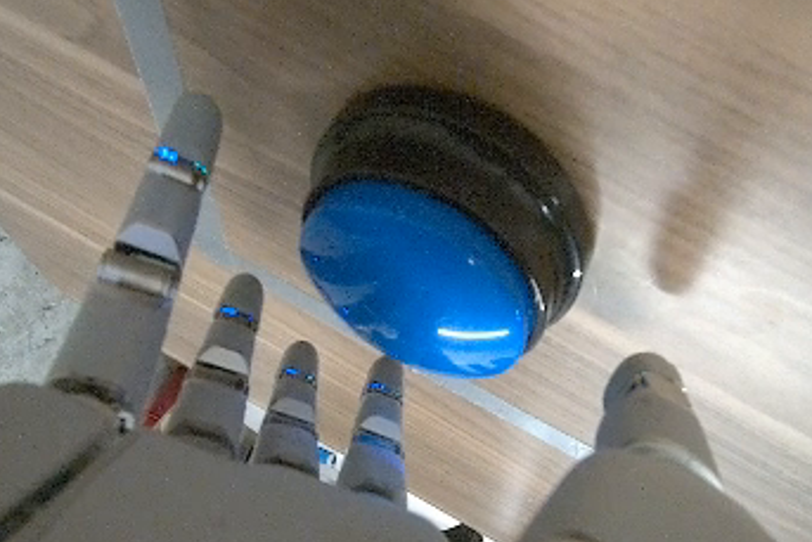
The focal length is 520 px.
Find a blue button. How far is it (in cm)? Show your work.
Pixel: (413, 273)
Edges: (304, 223), (528, 335)
Apparent size = √((528 - 304)² + (335 - 223)²) = 250 px
True size ≈ 6.7 cm
Distance = focal length · true size / apparent size = 520 · 6.7 / 250 = 13.9 cm
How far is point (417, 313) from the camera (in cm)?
14.8
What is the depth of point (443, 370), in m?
0.162
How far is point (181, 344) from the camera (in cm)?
44.9
